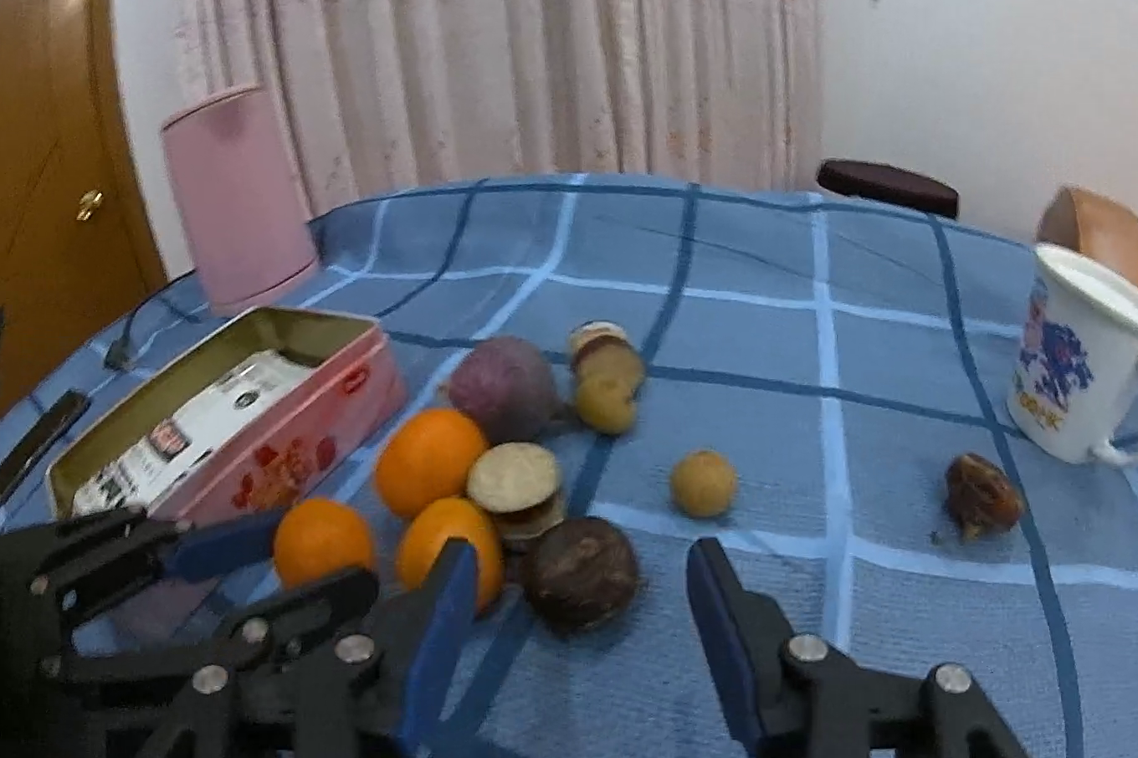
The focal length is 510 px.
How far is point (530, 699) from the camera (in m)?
0.141
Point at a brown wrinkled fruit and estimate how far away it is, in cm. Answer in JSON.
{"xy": [982, 500], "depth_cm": 15.2}
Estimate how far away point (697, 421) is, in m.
0.239
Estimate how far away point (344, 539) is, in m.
0.149
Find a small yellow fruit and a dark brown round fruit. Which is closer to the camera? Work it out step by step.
Small yellow fruit: pixel (704, 482), depth ≈ 18.5 cm
Dark brown round fruit: pixel (578, 576), depth ≈ 15.0 cm
Depths: 15.0 < 18.5
Closer: dark brown round fruit
